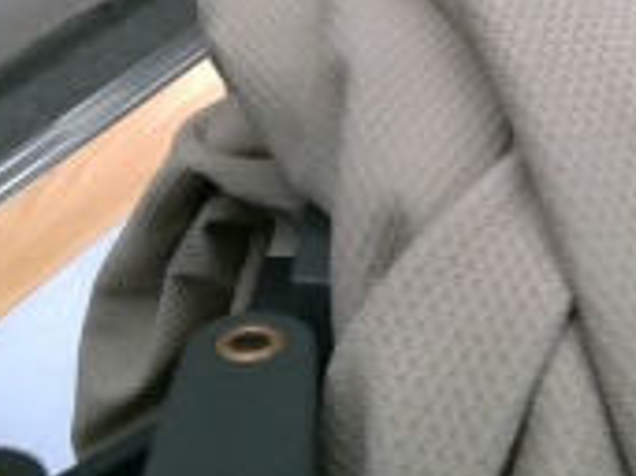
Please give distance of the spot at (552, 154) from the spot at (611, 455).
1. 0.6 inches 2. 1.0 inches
2
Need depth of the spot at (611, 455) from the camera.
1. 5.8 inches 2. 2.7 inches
2
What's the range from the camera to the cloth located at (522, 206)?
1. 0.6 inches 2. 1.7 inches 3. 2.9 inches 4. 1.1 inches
3
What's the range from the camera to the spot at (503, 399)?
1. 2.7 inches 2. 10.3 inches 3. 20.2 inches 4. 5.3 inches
1
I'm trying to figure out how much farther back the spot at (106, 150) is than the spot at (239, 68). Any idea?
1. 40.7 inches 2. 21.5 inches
2
